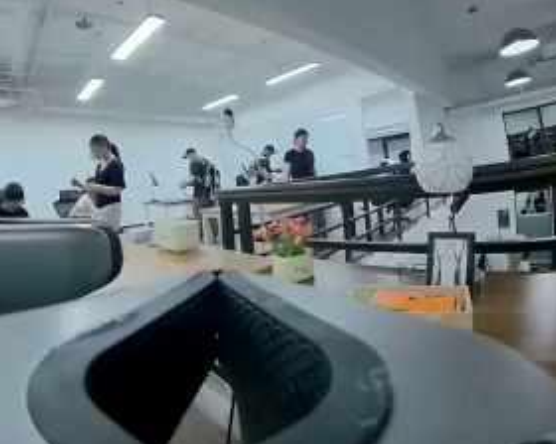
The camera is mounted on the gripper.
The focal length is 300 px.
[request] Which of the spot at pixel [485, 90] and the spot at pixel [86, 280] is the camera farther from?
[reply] The spot at pixel [485, 90].
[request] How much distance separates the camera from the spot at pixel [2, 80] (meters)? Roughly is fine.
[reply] ~3.4 meters.
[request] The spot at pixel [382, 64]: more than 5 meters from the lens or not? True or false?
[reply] False.
